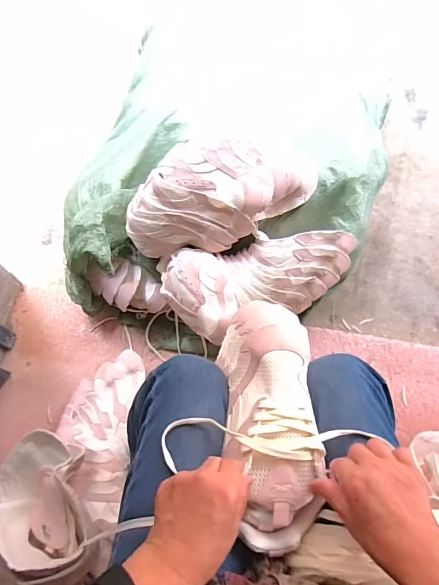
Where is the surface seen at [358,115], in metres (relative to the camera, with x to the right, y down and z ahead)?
(0.318, -0.405, 0.902)

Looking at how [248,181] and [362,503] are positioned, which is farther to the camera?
[248,181]

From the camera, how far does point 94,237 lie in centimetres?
77.6

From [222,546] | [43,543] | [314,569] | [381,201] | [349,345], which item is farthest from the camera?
[381,201]

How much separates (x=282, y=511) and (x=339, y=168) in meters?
0.68

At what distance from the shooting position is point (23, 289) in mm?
1018

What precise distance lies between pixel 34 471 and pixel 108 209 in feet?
1.62

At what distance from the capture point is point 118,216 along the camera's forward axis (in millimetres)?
843

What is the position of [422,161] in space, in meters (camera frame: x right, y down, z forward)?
(0.634, -0.410, 1.231)

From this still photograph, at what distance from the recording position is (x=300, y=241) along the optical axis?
77.0 cm

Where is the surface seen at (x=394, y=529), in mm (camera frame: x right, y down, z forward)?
(141, 190, 317)

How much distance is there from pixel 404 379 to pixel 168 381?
660 millimetres

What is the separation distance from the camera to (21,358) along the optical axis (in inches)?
37.28

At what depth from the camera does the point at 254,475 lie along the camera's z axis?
395mm

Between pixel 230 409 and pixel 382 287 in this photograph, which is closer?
pixel 230 409

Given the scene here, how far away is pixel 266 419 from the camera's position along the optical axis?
1.355 ft

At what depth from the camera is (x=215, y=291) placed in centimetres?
75.4

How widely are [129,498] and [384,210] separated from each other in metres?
1.04

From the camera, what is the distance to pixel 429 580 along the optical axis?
0.950 feet

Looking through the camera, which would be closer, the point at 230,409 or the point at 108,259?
the point at 230,409

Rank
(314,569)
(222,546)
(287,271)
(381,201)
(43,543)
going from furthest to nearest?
(381,201) → (287,271) → (43,543) → (314,569) → (222,546)

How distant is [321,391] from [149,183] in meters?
0.51

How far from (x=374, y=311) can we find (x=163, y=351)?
53.3 cm
